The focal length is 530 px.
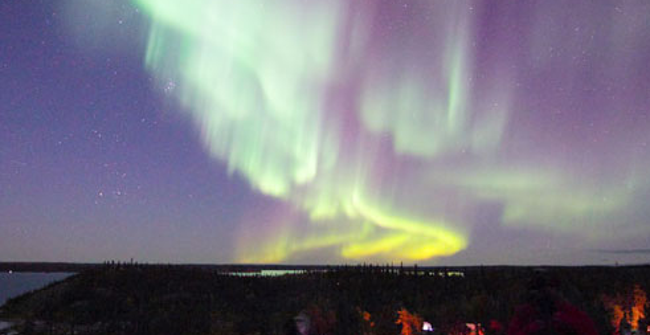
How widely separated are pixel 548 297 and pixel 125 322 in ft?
202

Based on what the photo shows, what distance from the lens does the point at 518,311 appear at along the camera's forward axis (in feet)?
19.5

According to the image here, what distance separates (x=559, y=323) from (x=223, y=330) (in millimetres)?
31352

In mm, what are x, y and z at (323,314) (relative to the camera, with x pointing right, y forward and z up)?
(-75, 42547, -12053)

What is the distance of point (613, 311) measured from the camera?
47.9 meters

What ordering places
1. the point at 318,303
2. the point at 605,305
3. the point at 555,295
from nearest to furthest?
the point at 555,295
the point at 605,305
the point at 318,303

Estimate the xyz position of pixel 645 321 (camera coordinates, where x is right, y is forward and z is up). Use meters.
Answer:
(30.78, 49.73, -14.89)

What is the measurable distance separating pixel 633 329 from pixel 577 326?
176ft

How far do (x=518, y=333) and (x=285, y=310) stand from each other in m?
60.5

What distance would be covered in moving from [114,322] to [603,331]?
1984 inches

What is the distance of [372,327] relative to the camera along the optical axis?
42623mm

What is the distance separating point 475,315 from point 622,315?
13.8 meters

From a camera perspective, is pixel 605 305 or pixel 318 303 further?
pixel 318 303

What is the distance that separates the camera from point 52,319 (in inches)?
2777

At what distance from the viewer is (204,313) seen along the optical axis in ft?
203

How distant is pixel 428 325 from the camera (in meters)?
39.4

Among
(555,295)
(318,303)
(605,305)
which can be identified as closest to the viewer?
(555,295)

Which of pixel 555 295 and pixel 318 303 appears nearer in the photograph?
pixel 555 295

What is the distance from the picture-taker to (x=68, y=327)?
5932cm

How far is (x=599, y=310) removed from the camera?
136ft

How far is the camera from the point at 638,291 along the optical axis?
179 feet

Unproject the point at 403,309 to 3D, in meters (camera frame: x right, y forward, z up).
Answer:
(6.89, 45.98, -12.59)
